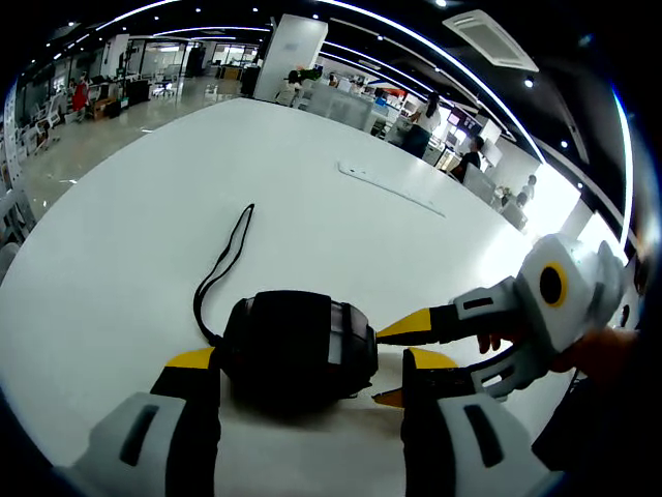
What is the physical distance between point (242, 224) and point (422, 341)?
0.217 m

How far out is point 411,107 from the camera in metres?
4.496

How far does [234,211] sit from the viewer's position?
0.245 metres

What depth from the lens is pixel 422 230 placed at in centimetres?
38.5

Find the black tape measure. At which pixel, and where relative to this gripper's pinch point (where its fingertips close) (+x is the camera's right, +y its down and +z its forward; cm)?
(290, 329), offset (-1.6, -2.7, -3.2)

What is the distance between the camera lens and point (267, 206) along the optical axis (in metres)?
0.273

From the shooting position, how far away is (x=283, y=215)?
10.64 inches

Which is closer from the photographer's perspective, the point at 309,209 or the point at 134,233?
the point at 134,233

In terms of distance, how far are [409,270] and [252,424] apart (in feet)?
0.844

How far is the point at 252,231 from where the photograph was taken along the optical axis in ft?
0.768

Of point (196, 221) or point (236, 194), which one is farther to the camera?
point (236, 194)

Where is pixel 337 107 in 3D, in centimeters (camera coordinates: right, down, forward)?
(11.3, -102.8, 129.7)

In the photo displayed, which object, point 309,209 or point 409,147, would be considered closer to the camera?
point 309,209

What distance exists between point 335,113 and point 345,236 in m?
1.414

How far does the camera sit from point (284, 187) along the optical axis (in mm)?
318

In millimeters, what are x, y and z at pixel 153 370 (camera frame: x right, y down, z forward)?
(-122, 85, 105)

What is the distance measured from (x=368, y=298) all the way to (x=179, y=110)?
387.8 cm

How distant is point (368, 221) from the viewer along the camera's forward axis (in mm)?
333
